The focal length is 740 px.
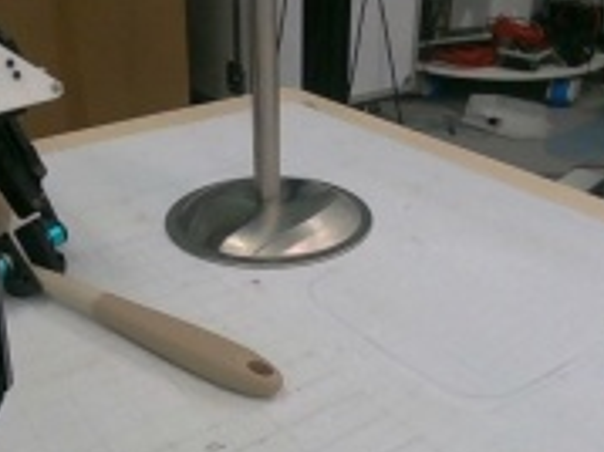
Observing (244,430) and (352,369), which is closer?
(244,430)

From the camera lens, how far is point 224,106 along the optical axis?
2.580 feet

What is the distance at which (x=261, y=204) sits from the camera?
524 mm

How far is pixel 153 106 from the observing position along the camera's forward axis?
2290 mm

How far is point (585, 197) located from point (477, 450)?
307 mm

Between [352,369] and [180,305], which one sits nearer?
[352,369]

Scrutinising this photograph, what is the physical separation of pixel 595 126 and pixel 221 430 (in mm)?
2915

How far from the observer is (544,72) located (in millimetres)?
3179

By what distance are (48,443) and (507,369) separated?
22.6 centimetres

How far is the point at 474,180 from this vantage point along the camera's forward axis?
59.9 centimetres

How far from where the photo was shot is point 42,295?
0.432 m

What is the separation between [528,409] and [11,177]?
31.4 cm

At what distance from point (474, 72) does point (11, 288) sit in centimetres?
297.0

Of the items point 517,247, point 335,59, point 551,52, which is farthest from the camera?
point 551,52

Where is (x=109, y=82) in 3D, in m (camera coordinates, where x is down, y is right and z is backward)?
(-0.434, -0.585, -2.180)

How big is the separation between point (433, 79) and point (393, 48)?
1.534 feet

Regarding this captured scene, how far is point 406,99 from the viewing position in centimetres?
327.6

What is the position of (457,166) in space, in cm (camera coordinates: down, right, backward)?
(-4.9, 12.8, -62.9)

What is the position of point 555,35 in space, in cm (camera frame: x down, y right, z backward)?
(-86.6, 113.8, -345.0)

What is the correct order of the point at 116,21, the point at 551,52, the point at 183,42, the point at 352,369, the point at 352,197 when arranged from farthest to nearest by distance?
1. the point at 551,52
2. the point at 183,42
3. the point at 116,21
4. the point at 352,197
5. the point at 352,369

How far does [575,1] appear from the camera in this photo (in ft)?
12.019

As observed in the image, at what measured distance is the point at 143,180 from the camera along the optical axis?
0.599 m

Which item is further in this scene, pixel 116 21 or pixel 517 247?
pixel 116 21
